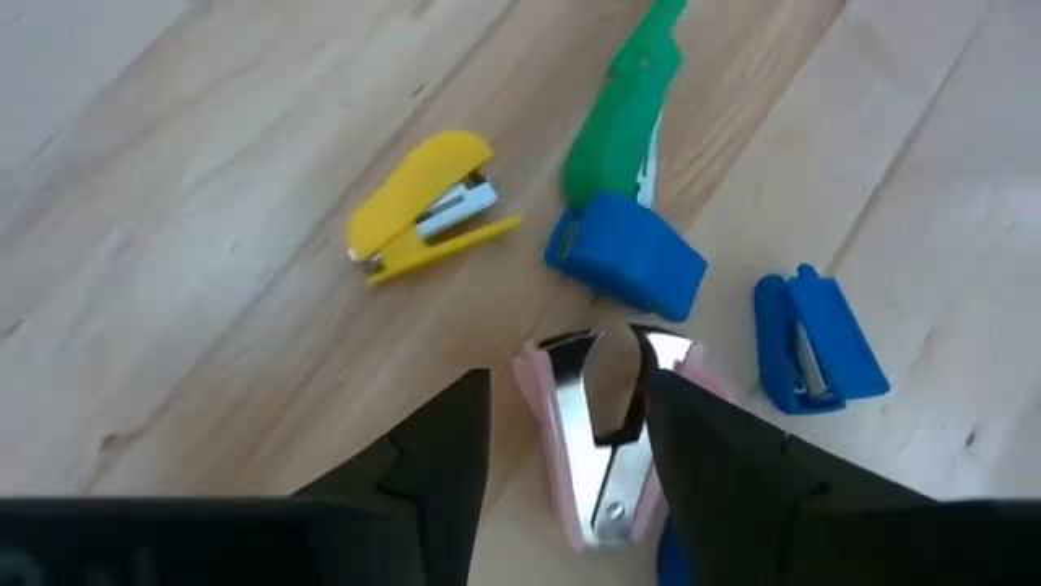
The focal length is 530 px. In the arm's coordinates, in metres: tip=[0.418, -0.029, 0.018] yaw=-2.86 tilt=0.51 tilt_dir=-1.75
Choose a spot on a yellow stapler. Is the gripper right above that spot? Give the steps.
Yellow stapler: pixel (426, 202)
Going straight down, the gripper lands at: (555, 386)
Error right in the image: about -0.030 m
Error up in the image: about 0.041 m
Image right, in the arm's axes = (cos(yaw), sin(yaw)) = (cos(-2.86), sin(-2.86)) = (-0.961, -0.278)
Image up, in the arm's axes = (-sin(yaw), cos(yaw)) = (0.278, -0.961)
Move = error right * image right + error up * image up = -0.030 * (-0.961, -0.278) + 0.041 * (0.278, -0.961) = (0.040, -0.031) m
Target = tip + move = (0.418, -0.029) + (0.040, -0.031) = (0.458, -0.060) m
Distance to move = sqrt(0.040^2 + (-0.031)^2) = 0.051 m
Lined up (within 0.02 m)? 0.051 >= 0.02, so no
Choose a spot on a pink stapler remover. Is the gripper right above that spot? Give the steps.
Pink stapler remover: pixel (596, 445)
Going straight down, the gripper lands at: (555, 386)
Error right in the image: about 0.011 m
Error up in the image: about -0.015 m
Image right, in the arm's axes = (cos(yaw), sin(yaw)) = (cos(-2.86), sin(-2.86)) = (-0.961, -0.278)
Image up, in the arm's axes = (-sin(yaw), cos(yaw)) = (0.278, -0.961)
Move = error right * image right + error up * image up = 0.011 * (-0.961, -0.278) + (-0.015) * (0.278, -0.961) = (-0.015, 0.011) m
Target = tip + move = (0.418, -0.029) + (-0.015, 0.011) = (0.403, -0.018) m
Distance to move = sqrt((-0.015)^2 + 0.011^2) = 0.019 m
Lined up (within 0.02 m)? 0.019 < 0.02, so yes
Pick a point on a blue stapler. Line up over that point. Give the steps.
Blue stapler: pixel (627, 259)
Going straight down, the gripper lands at: (555, 386)
Error right in the image: about 0.016 m
Error up in the image: about 0.029 m
Image right, in the arm's axes = (cos(yaw), sin(yaw)) = (cos(-2.86), sin(-2.86)) = (-0.961, -0.278)
Image up, in the arm's axes = (-sin(yaw), cos(yaw)) = (0.278, -0.961)
Move = error right * image right + error up * image up = 0.016 * (-0.961, -0.278) + 0.029 * (0.278, -0.961) = (-0.007, -0.032) m
Target = tip + move = (0.418, -0.029) + (-0.007, -0.032) = (0.411, -0.061) m
Distance to move = sqrt((-0.007)^2 + (-0.032)^2) = 0.033 m
Lined up before the move (within 0.02 m)? 0.033 >= 0.02, so no
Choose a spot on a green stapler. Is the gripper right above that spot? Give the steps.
Green stapler: pixel (627, 106)
Going straight down, the gripper lands at: (555, 386)
Error right in the image: about 0.019 m
Error up in the image: about 0.069 m
Image right, in the arm's axes = (cos(yaw), sin(yaw)) = (cos(-2.86), sin(-2.86)) = (-0.961, -0.278)
Image up, in the arm's axes = (-sin(yaw), cos(yaw)) = (0.278, -0.961)
Move = error right * image right + error up * image up = 0.019 * (-0.961, -0.278) + 0.069 * (0.278, -0.961) = (0.001, -0.072) m
Target = tip + move = (0.418, -0.029) + (0.001, -0.072) = (0.419, -0.101) m
Distance to move = sqrt(0.001^2 + (-0.072)^2) = 0.072 m
Lined up (within 0.02 m)? 0.072 >= 0.02, so no
